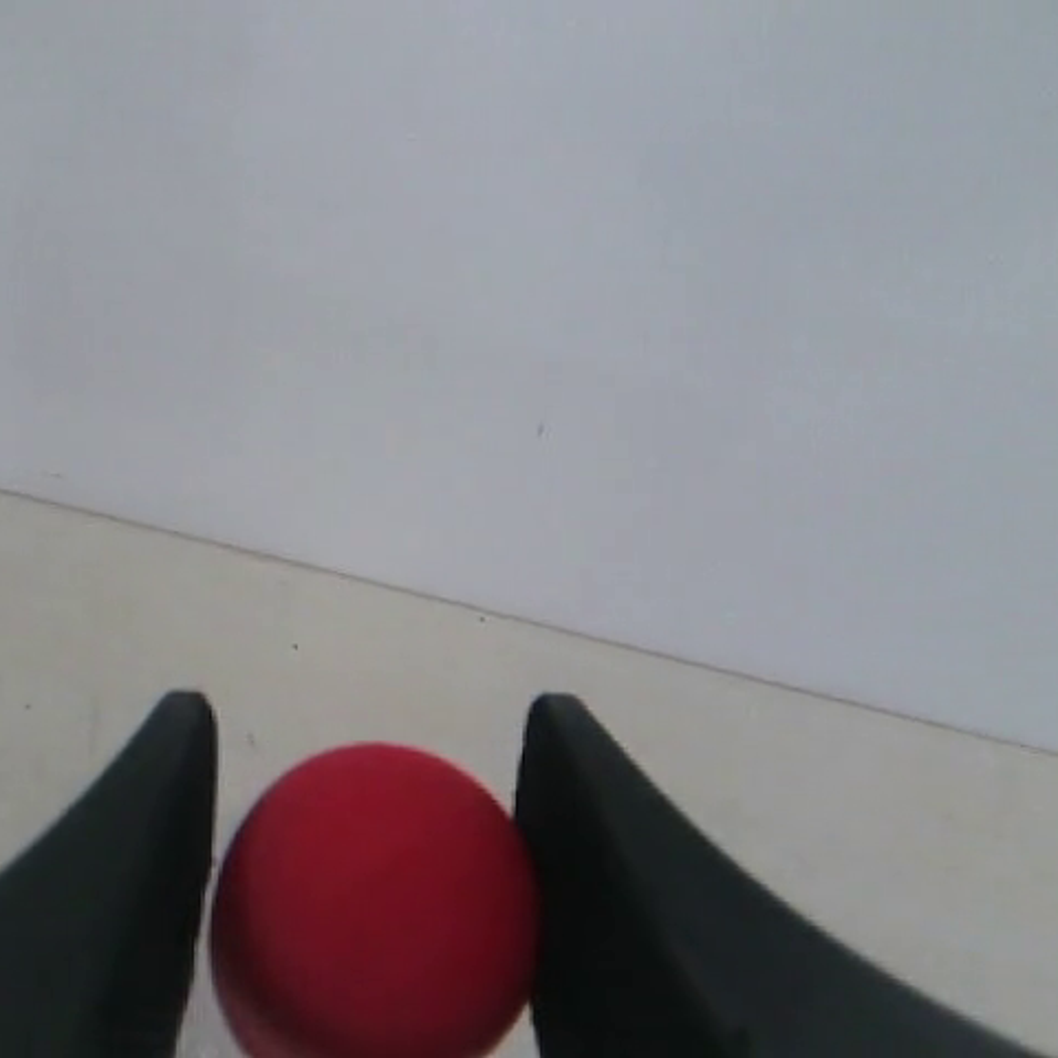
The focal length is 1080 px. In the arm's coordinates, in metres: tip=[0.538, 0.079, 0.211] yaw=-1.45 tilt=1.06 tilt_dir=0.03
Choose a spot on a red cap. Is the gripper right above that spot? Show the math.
Red cap: pixel (375, 893)
Going straight down, the gripper lands at: (378, 775)
Offset right in the picture ≈ -0.003 m
Offset up in the picture ≈ -0.018 m
Picture right, in the arm's axes = (cos(yaw), sin(yaw)) = (cos(-1.45), sin(-1.45)) = (0.121, -0.993)
Picture up, in the arm's axes = (-sin(yaw), cos(yaw)) = (0.993, 0.121)
Move = offset right * picture right + offset up * picture up = -0.003 * (0.121, -0.993) + (-0.018) * (0.993, 0.121) = (-0.018, 0.001) m
New position = tip + move = (0.538, 0.079) + (-0.018, 0.001) = (0.520, 0.080) m
Distance to move = sqrt((-0.018)^2 + 0.001^2) = 0.018 m
Lined up (within 0.02 m)? 0.018 < 0.02, so yes
